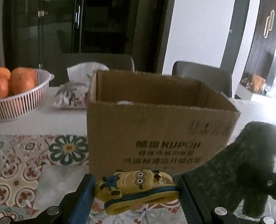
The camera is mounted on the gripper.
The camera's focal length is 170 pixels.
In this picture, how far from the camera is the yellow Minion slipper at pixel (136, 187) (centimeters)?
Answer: The camera is 9.8 cm from the yellow Minion slipper at pixel (136, 187).
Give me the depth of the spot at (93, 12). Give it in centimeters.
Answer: Somewhere near 132.7 cm.
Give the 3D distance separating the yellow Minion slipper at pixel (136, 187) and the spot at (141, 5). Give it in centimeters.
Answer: Around 166.4 cm.
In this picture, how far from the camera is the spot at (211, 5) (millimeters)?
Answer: Close to 1243 mm.
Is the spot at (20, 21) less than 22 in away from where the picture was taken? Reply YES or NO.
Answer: NO
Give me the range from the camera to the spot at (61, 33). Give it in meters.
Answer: The spot at (61, 33) sits about 1.291 m away.
